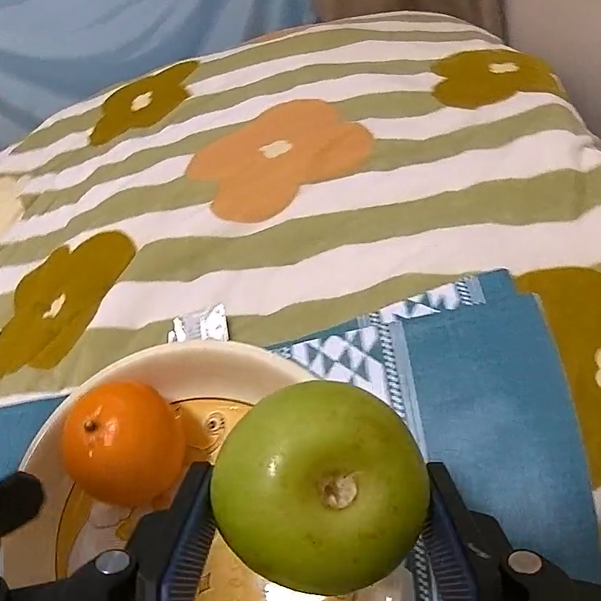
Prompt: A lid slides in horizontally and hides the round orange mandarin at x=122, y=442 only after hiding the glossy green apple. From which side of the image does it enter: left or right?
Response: Right

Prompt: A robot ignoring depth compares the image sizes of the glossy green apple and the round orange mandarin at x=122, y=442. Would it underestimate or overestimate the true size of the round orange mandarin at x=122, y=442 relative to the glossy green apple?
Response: Underestimate

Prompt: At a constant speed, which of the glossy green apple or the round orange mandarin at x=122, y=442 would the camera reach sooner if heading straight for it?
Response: The glossy green apple

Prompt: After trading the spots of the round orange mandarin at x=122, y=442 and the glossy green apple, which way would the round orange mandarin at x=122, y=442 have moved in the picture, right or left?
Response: Right

